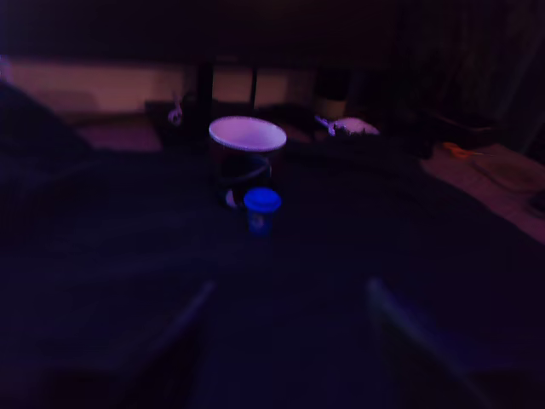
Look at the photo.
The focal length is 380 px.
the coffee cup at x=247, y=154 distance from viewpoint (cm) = 37.5
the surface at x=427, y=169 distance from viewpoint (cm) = 58.6
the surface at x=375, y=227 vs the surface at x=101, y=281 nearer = surface at x=101, y=281
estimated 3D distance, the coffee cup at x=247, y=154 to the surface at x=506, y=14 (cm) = 53.3
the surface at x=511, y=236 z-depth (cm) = 44.6
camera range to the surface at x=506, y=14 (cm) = 61.8
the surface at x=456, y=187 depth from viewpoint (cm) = 53.2
